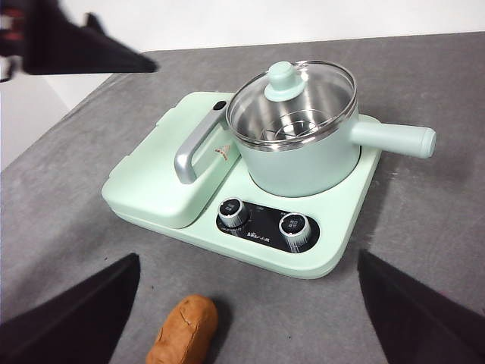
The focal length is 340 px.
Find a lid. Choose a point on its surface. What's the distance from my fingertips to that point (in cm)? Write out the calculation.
Where the fingertips would meet: at (251, 262), depth ≈ 12.3 cm
Lid: at (297, 102), depth ≈ 39.6 cm
Forward = object depth − fingertip depth = 39.6 − 12.3 = 27.3 cm
Right of the fingertips ≈ 5.6 cm
Down from the fingertips ≈ -12.0 cm
Total distance = √(forward² + right² + down²) = √(27.3² + 5.6² + (-12.0)²) = 30.3 cm
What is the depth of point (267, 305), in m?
0.396
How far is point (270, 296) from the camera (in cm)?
40.2
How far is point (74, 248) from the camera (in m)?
0.559
